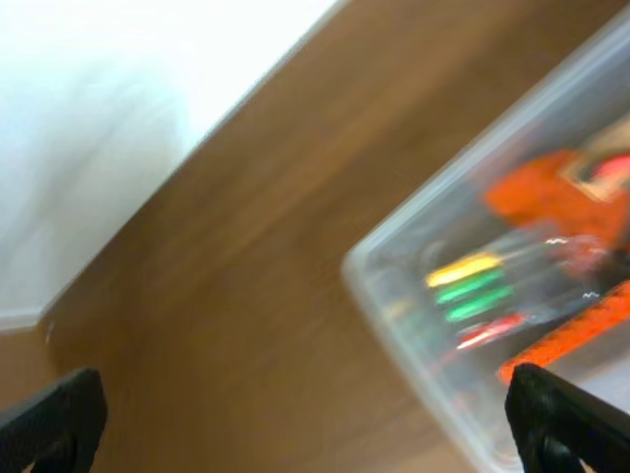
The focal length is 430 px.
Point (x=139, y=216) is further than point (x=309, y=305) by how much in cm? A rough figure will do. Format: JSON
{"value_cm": 16}
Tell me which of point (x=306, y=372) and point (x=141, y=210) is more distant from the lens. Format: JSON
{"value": "point (x=141, y=210)"}
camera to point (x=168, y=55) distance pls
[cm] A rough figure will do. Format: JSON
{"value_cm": 42}
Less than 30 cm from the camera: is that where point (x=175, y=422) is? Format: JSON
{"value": false}
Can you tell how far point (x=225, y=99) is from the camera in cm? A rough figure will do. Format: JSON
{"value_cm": 51}
